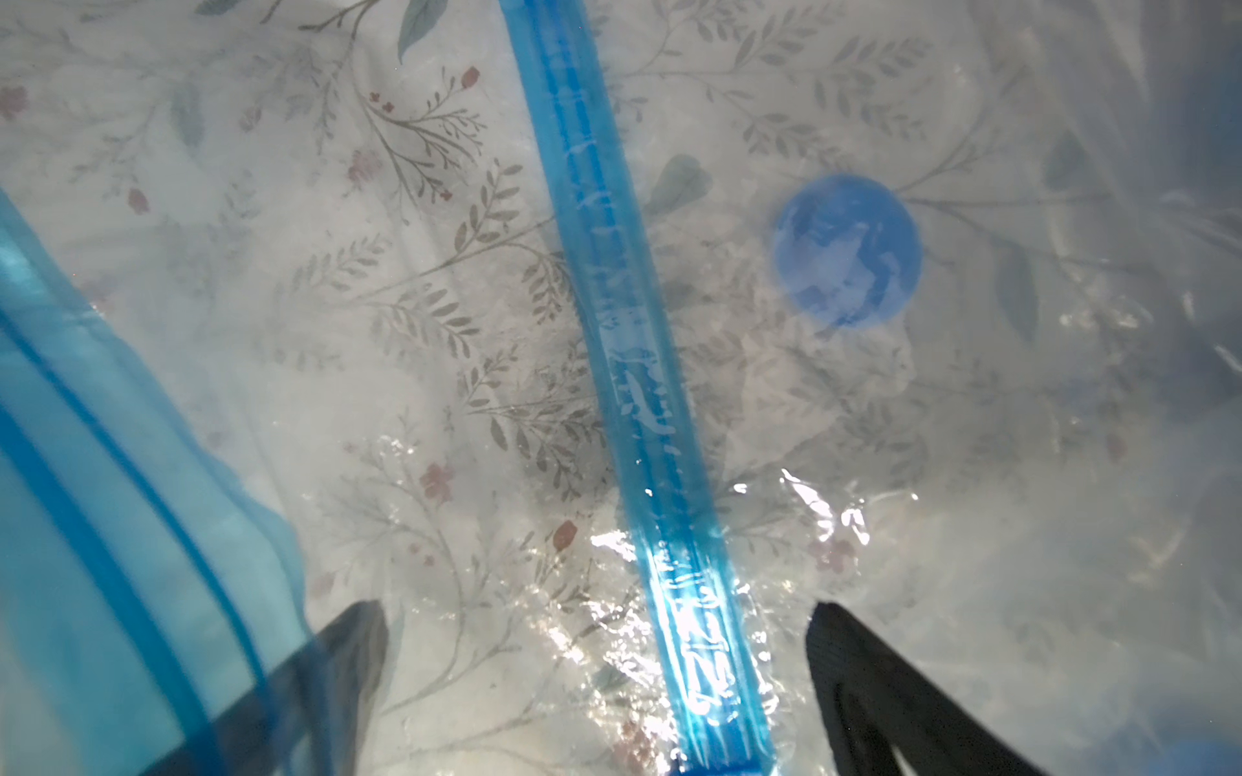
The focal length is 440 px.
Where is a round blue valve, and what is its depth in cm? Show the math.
Location: (847, 233)
Edge pixels: (848, 174), (848, 327)
Size in the image = 327 − 174 = 153 px
Actual size ≈ 5.6 cm
Distance from the camera = focal length × actual size ÷ size in the image = 440 × 5.6 ÷ 153 = 16.1 cm
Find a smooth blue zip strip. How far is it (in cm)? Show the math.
Location: (649, 424)
Edge pixels: (599, 395), (680, 375)
Size in the image = √((680 − 599)² + (395 − 375)²) = 83 px
Actual size ≈ 3.0 cm
Distance from the camera = focal length × actual size ÷ size in the image = 440 × 3.0 ÷ 83 = 15.9 cm
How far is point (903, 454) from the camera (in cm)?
15.6
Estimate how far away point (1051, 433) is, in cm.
15.7
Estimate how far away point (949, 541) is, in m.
0.15
